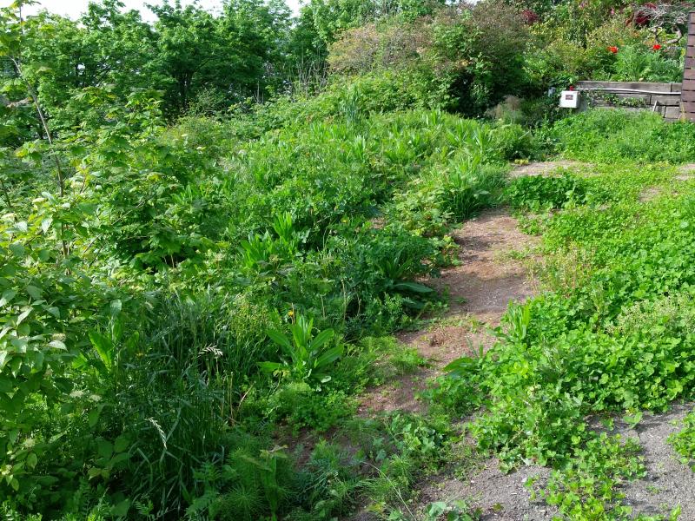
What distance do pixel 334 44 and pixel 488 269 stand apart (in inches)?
489

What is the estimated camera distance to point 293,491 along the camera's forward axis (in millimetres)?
3297

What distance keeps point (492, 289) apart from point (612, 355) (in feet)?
6.22

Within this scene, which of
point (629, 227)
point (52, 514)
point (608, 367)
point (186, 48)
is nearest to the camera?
point (52, 514)

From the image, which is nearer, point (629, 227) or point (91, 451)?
point (91, 451)

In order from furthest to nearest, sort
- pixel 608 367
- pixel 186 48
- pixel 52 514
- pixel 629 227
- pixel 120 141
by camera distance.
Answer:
pixel 186 48 > pixel 629 227 > pixel 120 141 > pixel 608 367 > pixel 52 514

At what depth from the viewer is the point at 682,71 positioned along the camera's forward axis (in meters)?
11.3

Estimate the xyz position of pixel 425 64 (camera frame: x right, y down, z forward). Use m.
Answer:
(1.36, -3.44, 11.37)

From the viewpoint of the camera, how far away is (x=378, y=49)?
14.6m

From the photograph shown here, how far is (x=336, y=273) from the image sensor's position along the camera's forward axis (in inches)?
213

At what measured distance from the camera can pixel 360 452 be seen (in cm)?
350

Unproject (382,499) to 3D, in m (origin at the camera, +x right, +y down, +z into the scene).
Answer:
(0.17, 1.15, 3.12)

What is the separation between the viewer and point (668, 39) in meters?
14.1

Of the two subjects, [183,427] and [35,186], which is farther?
[35,186]

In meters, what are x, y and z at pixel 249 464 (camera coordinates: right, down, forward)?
(-0.48, 1.01, 3.20)

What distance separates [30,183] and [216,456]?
11.3 feet

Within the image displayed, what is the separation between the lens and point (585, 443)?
325 centimetres

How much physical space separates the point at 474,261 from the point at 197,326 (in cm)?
285

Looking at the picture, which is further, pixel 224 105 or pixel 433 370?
pixel 224 105

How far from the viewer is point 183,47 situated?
17.2 meters

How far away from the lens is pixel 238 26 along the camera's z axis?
18.9 metres

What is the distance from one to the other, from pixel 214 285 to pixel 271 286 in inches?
22.8

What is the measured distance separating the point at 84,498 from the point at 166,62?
1557 centimetres
